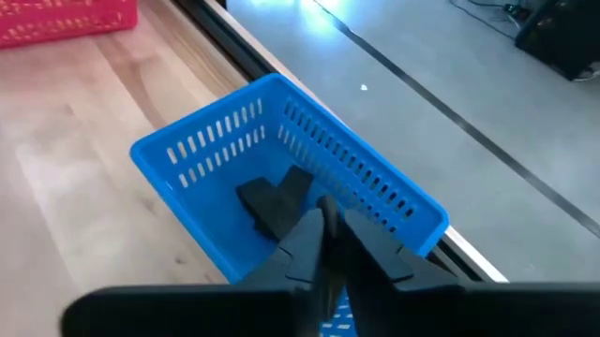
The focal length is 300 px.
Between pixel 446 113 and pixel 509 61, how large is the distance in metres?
0.849

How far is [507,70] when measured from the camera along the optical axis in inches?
77.60

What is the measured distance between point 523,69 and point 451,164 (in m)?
1.143

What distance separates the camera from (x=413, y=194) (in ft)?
0.598

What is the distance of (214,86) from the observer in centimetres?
28.1

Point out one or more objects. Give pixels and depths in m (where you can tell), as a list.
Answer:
- blue basket (214, 197): 0.214 m
- thick black band (273, 202)

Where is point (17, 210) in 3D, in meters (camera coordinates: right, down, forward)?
(-0.186, 0.027, 0.194)

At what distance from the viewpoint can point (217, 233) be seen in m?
0.200

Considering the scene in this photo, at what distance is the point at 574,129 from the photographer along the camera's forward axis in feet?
5.732

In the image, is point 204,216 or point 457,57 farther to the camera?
point 457,57

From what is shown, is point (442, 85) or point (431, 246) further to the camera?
point (442, 85)

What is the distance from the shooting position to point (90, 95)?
25.3cm

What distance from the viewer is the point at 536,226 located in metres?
1.328

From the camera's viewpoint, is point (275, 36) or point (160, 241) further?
point (275, 36)

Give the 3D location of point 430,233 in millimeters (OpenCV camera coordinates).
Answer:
(68, 35, 165)

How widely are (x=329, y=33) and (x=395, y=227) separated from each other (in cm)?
189.6

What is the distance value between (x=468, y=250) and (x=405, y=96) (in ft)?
5.179

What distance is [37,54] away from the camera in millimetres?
269
